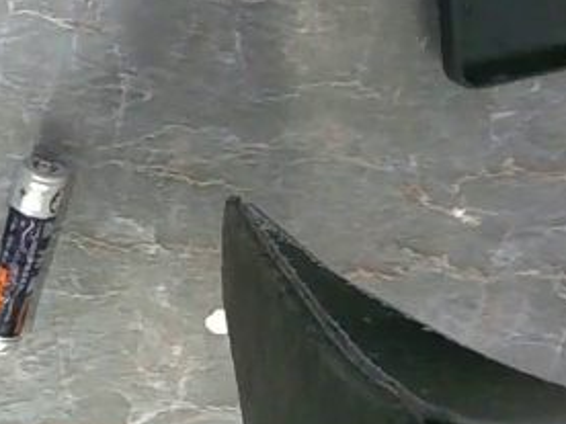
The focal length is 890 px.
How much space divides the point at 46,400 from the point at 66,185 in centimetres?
5.2

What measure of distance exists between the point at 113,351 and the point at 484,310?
80mm

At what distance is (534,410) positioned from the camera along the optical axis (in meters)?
0.071

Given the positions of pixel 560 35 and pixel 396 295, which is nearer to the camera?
pixel 560 35

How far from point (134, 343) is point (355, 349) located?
0.115 m

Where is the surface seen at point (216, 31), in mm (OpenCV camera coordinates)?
(-13, -36, 174)

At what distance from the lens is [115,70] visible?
0.174 meters

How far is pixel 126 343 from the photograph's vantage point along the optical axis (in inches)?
7.74

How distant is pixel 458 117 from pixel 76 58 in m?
0.078

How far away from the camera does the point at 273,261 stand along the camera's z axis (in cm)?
11.6

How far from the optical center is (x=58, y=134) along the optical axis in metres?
0.177

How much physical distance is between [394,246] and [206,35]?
6.0cm

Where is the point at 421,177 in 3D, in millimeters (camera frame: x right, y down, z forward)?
(27, -8, 191)

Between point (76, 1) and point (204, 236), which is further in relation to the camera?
point (204, 236)

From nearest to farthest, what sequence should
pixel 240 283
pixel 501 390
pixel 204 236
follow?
pixel 501 390 < pixel 240 283 < pixel 204 236

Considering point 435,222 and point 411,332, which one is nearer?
point 411,332

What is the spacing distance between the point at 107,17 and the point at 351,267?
74 mm

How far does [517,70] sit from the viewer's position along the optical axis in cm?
18.2

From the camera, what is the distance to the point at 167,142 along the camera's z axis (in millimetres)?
181

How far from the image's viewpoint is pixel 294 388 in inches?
3.93

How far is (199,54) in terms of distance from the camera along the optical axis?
175 millimetres

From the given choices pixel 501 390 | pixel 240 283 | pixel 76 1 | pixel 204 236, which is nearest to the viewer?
pixel 501 390

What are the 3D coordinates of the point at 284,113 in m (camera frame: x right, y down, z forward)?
(0.000, -0.020, 0.182)
